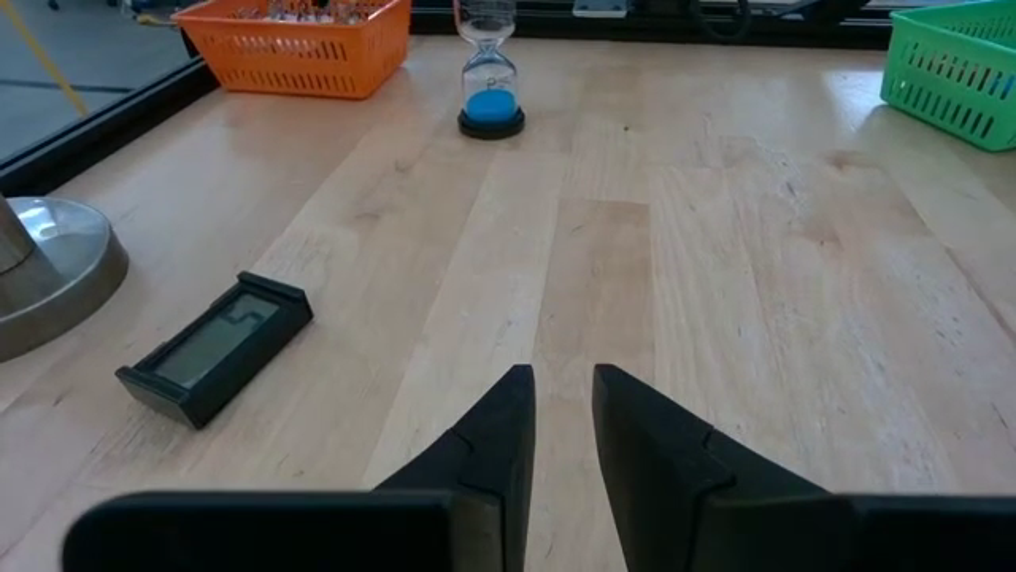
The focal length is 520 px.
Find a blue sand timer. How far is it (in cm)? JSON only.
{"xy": [488, 78], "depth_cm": 33.4}
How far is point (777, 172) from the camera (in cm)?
30.1
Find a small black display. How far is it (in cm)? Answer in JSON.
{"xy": [215, 348], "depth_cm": 18.9}
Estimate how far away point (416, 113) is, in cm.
37.2
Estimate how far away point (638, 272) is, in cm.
23.6
